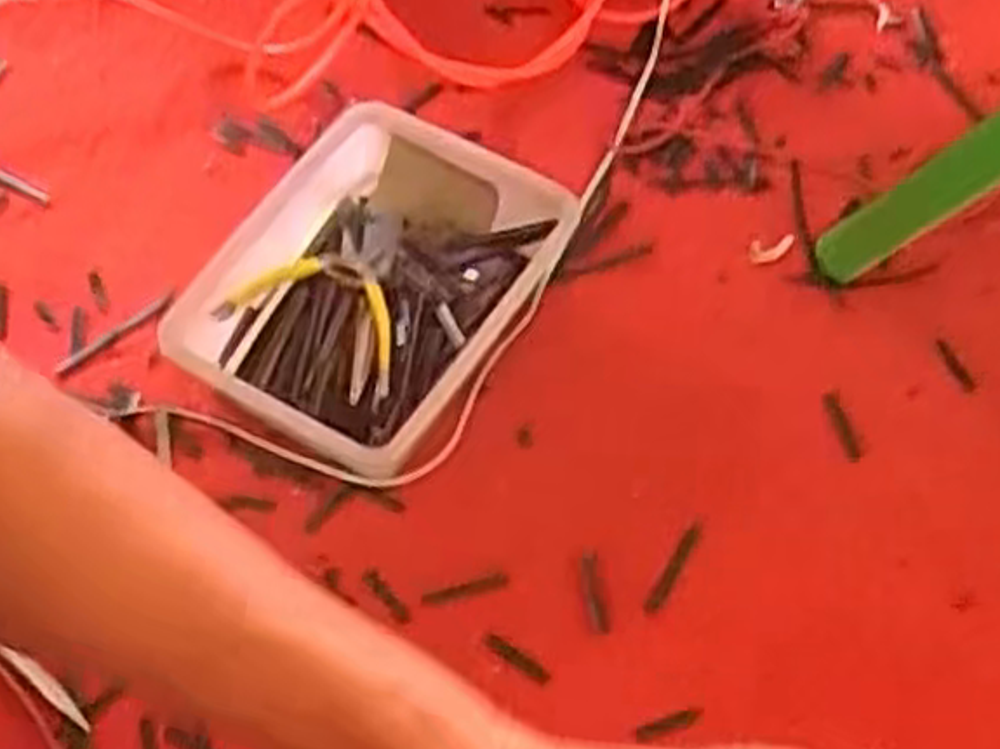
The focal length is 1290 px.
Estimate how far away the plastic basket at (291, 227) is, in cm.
99.2
